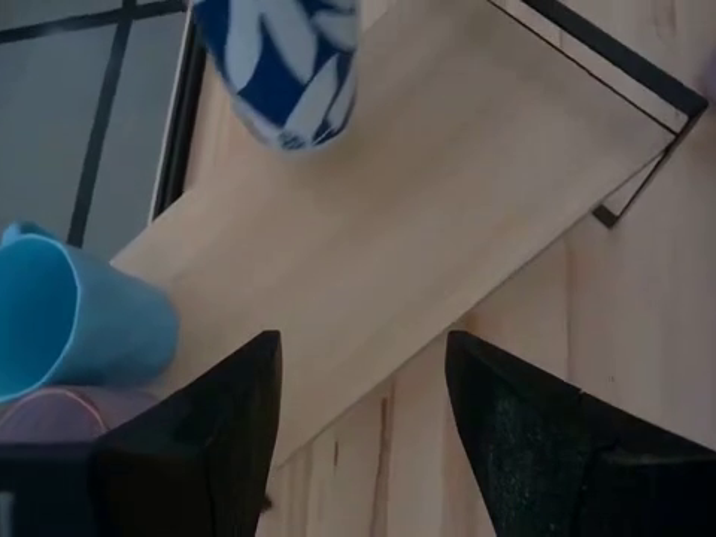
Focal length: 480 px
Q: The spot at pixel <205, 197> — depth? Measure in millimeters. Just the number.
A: 342
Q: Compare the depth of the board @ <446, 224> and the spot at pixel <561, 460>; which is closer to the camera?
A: spot at pixel <561, 460>
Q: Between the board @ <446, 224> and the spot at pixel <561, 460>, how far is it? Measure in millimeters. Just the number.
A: 235
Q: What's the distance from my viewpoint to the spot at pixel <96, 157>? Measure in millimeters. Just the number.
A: 1748
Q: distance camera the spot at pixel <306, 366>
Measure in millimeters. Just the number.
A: 292
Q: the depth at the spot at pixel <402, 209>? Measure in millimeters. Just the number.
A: 303
